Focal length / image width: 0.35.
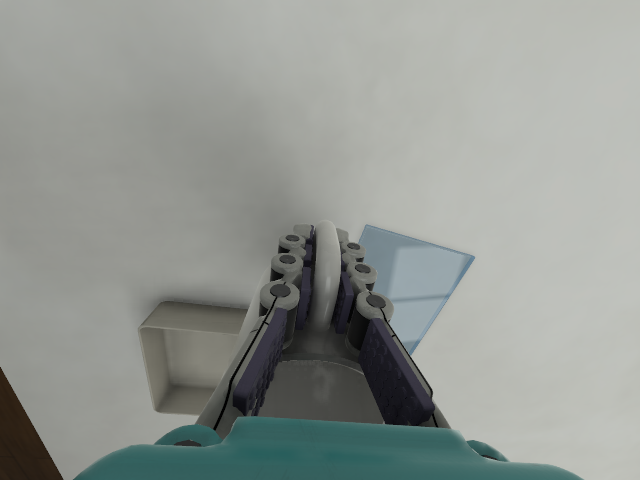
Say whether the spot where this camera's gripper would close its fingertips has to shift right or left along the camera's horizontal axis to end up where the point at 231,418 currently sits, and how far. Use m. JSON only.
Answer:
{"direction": "left", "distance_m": 0.021}

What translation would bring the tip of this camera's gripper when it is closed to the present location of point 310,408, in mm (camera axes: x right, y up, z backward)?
(-6, -97, -2)

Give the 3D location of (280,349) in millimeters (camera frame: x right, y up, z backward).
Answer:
(-14, -39, -86)

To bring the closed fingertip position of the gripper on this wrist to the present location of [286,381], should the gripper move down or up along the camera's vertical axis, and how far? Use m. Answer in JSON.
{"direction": "down", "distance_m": 0.088}

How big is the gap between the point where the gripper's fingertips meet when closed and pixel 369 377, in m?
0.077

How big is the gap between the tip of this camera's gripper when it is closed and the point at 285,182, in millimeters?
123

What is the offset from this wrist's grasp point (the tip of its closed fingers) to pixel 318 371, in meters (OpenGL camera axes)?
(-0.001, -0.086, -0.023)

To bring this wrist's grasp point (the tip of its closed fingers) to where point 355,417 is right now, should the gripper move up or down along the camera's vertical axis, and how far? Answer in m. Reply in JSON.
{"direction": "down", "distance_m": 0.092}

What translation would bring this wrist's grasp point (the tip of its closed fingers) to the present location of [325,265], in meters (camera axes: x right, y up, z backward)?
(0.002, -0.002, 0.051)

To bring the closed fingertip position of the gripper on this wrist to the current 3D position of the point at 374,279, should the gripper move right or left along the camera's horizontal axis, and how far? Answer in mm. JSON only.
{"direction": "right", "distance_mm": 26}

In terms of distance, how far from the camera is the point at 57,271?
28.3cm

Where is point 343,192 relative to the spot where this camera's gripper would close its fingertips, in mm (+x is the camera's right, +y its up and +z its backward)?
(25, 58, -103)

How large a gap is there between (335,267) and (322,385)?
10.8 cm

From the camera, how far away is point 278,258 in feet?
0.368

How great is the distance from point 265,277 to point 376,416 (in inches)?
4.00

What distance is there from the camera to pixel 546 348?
0.361m

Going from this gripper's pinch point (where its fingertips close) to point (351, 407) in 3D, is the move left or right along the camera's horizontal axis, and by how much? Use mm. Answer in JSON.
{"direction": "right", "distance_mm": 19}

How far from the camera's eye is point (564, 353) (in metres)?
0.367

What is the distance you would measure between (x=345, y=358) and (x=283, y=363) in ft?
0.312

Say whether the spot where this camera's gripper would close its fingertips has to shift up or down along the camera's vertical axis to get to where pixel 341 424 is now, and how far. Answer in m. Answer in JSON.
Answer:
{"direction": "down", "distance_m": 0.026}
